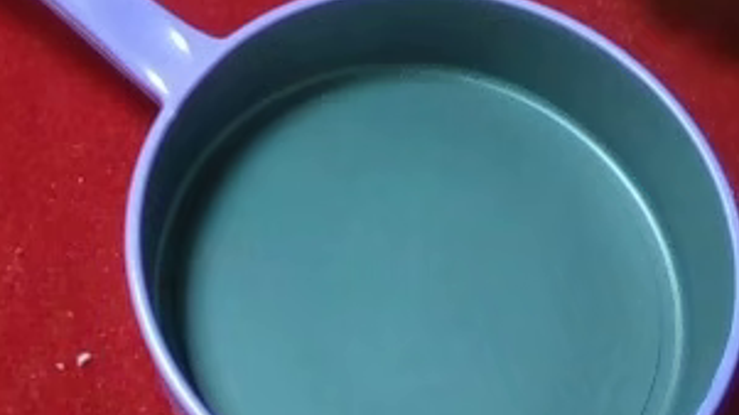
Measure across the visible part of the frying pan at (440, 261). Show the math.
Actual size ≈ 12.7 cm
Opposite edges: (126, 246), (551, 10)
Apparent size = √((551 − 126)² + (246 − 10)²) = 486 px
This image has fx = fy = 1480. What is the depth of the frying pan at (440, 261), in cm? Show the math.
Distance = focal length × actual size ÷ apparent size = 1480 × 12.7 ÷ 486 = 38.7 cm
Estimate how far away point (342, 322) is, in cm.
37.8
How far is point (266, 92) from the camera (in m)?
0.41
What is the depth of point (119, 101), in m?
0.42
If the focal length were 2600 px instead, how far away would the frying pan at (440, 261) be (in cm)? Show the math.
Distance = focal length × actual size ÷ apparent size = 2600 × 12.7 ÷ 486 = 67.9 cm
